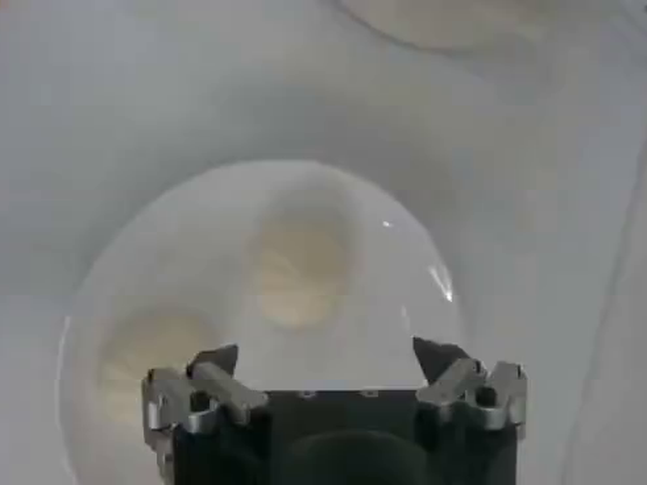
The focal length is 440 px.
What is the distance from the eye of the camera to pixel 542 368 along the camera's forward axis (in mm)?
466

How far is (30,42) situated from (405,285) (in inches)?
13.07

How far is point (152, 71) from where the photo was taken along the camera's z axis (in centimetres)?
31.7

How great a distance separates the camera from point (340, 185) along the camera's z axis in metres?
0.343

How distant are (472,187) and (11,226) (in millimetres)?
380

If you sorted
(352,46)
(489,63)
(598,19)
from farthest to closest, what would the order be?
(598,19)
(489,63)
(352,46)

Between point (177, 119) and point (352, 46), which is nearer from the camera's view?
point (177, 119)

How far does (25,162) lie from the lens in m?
0.290

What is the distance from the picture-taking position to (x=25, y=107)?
0.289m

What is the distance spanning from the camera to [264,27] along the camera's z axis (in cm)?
34.4

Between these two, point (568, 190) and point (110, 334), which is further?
point (568, 190)

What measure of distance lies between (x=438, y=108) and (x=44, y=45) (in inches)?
12.41

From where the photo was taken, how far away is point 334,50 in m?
0.364

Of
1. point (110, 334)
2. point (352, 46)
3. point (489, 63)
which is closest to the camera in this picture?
point (110, 334)

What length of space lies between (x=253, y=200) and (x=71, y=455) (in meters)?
0.226

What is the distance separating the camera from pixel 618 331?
1.539 ft

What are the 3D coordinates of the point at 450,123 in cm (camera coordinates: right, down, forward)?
(11.6, -11.0, 40.7)

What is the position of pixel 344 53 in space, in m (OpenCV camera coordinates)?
(0.017, -0.158, 0.368)

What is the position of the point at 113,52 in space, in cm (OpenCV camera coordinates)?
(-15.0, -13.6, 30.7)

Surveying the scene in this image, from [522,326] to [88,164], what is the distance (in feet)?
1.394

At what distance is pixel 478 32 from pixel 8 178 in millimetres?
411

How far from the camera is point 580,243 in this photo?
1.552 ft
